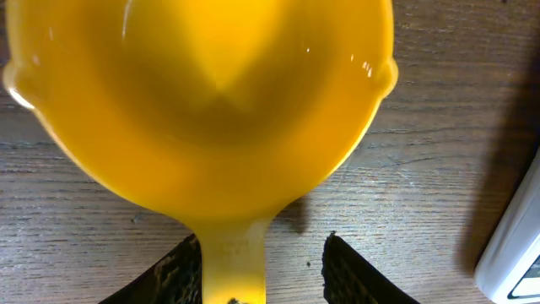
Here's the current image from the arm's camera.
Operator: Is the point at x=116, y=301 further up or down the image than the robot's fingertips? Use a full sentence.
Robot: The point at x=116, y=301 is further down in the image.
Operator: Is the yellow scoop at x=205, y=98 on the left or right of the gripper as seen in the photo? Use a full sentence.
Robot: The side of the gripper that the yellow scoop at x=205, y=98 is on is the left.
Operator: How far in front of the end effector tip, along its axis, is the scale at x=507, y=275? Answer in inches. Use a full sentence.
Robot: Only counting the approach direction, the scale at x=507, y=275 is forward of the fingertip plane by 0.4 in.
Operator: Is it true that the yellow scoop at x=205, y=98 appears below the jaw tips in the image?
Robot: No.
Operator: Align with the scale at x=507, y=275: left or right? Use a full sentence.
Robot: Compared with the jaws, the scale at x=507, y=275 is off to the right.
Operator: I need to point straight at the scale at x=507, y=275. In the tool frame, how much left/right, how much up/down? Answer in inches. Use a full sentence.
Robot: To center the scale at x=507, y=275 on the tool axis, the gripper moves 4.0 in right and 1.1 in down.
